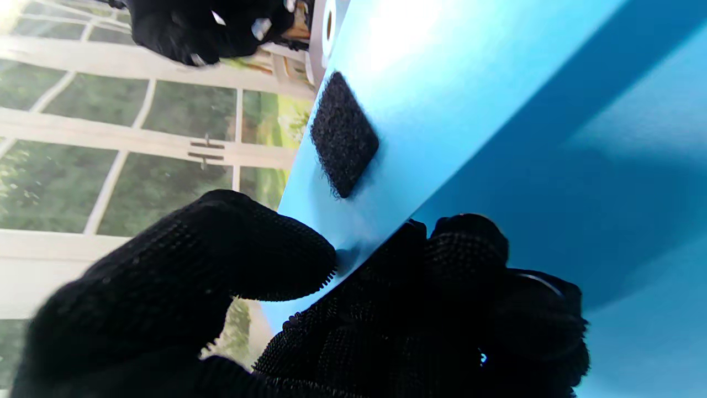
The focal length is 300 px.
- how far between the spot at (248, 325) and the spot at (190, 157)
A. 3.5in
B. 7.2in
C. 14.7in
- C
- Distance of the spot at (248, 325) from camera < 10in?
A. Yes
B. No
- B
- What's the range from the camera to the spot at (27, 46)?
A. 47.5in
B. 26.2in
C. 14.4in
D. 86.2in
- B
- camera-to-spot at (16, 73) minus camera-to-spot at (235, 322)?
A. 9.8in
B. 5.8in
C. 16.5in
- B
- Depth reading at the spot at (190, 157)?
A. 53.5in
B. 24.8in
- B
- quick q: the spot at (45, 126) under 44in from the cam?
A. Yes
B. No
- A
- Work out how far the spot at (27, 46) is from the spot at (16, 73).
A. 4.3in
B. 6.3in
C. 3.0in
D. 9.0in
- A
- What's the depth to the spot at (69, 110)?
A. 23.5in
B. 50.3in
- A
